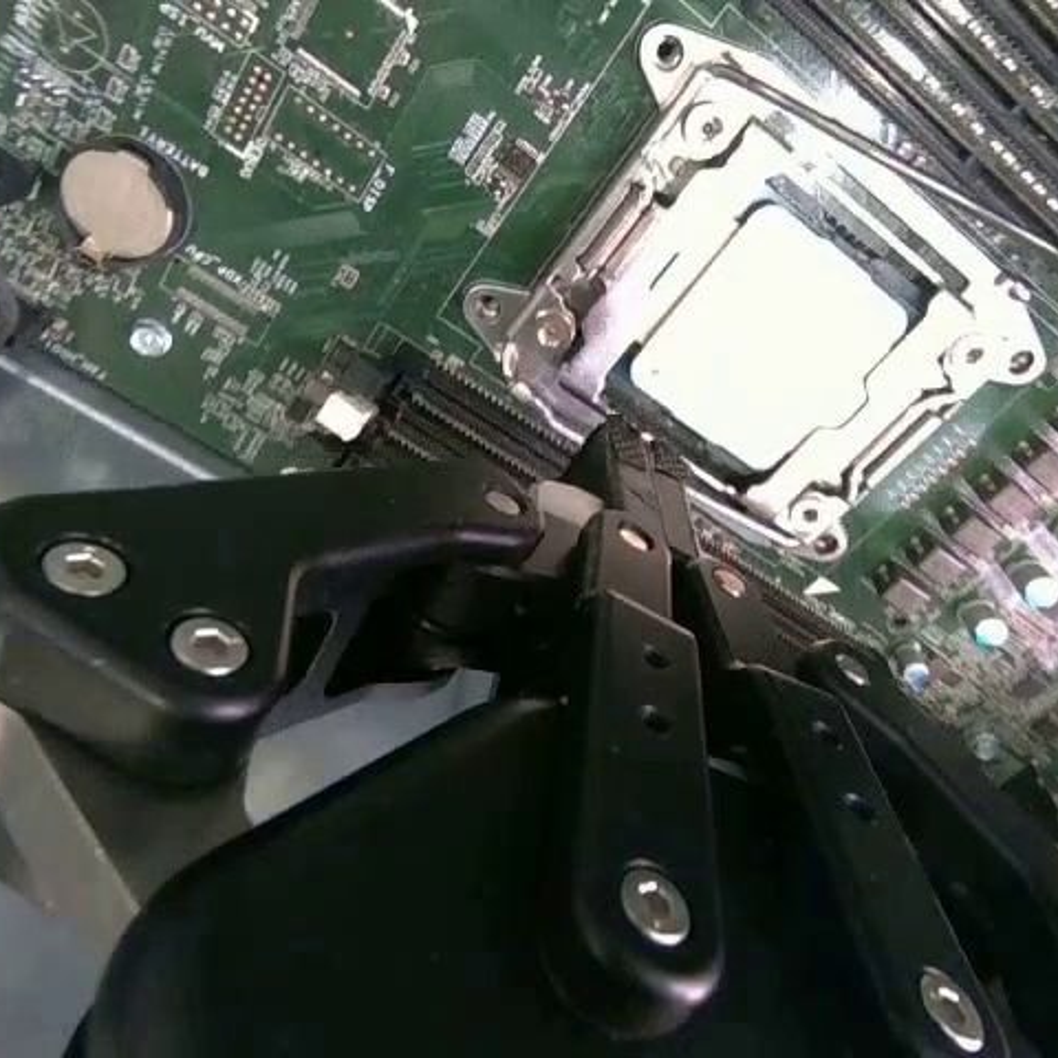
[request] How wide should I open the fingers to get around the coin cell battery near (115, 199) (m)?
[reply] 0.022 m
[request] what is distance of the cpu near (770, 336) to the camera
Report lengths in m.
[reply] 0.168 m
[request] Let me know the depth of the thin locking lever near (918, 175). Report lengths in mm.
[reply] 158 mm
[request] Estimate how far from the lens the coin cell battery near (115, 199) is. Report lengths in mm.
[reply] 158 mm
